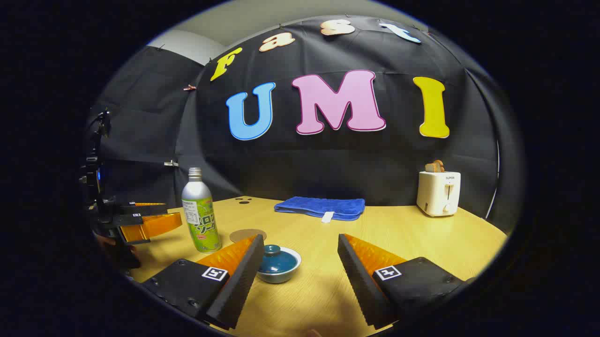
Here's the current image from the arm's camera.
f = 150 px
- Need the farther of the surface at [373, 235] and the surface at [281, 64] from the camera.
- The surface at [281, 64] is further.
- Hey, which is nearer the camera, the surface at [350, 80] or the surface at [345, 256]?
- The surface at [345, 256], I think.
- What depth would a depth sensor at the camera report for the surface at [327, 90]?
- Roughly 53.2 cm.
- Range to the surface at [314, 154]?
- About 63.1 cm from the camera.
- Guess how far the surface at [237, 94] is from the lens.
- The camera is 73.0 cm from the surface at [237, 94].
